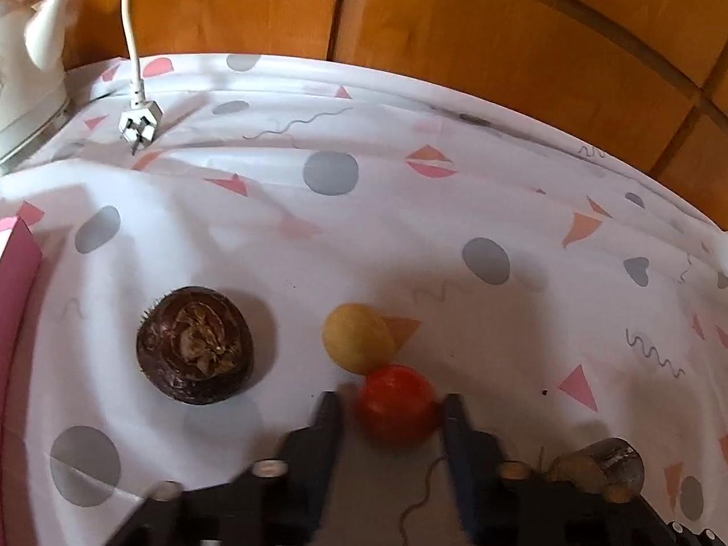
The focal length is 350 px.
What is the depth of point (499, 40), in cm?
23.8
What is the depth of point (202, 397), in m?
0.103
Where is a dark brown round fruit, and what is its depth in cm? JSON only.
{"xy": [194, 353], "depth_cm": 10.1}
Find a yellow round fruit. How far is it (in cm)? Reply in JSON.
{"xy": [359, 337], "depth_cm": 12.6}
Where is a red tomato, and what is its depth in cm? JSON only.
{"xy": [395, 407], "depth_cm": 10.6}
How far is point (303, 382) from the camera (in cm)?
12.9
